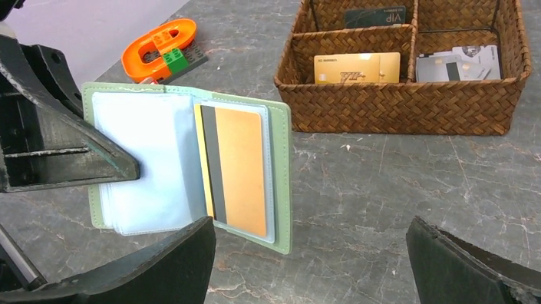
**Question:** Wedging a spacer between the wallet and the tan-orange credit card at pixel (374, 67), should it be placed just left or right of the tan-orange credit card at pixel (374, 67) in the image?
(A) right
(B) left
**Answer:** (B)

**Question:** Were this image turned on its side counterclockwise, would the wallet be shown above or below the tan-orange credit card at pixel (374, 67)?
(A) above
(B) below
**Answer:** (B)

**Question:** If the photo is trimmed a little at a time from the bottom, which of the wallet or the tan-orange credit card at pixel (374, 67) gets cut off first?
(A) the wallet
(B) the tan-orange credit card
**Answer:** (A)

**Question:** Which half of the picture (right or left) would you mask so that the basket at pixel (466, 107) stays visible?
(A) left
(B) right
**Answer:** (A)

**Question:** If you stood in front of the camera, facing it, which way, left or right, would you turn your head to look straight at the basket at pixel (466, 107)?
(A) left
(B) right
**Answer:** (A)

